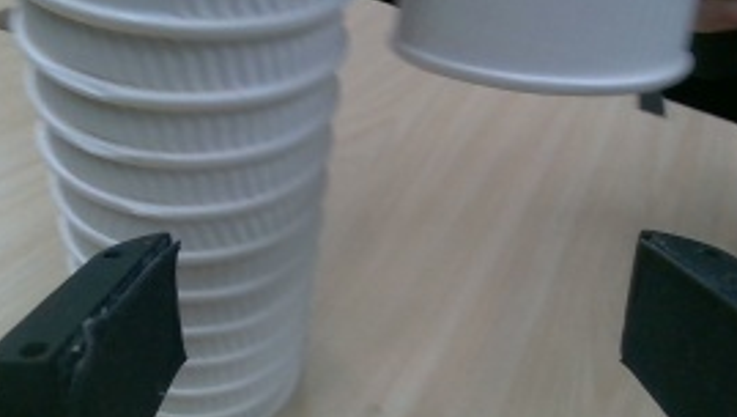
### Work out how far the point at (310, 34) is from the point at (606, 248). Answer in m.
0.257 metres.

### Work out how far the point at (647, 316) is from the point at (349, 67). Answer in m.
0.388 metres.

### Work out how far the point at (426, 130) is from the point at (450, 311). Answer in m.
0.157 metres.

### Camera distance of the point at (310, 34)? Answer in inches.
5.1 inches.

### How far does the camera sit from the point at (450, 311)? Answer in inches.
10.9 inches.

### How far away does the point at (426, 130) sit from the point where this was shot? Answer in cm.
39.8 centimetres.

